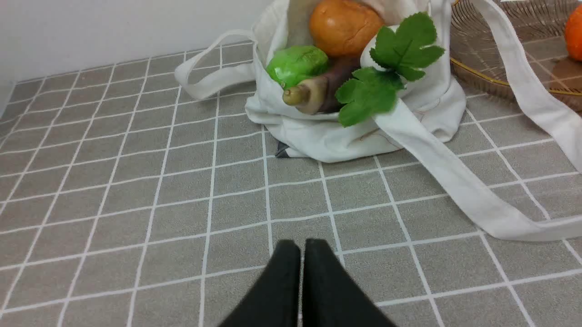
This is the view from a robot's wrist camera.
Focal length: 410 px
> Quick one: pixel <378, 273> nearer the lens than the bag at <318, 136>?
yes
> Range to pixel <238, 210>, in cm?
about 32.0 cm
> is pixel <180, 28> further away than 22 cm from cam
yes
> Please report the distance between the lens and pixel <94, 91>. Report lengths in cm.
about 50.0 cm
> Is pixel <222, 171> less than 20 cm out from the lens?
no
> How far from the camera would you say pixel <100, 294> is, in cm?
about 27.8 cm
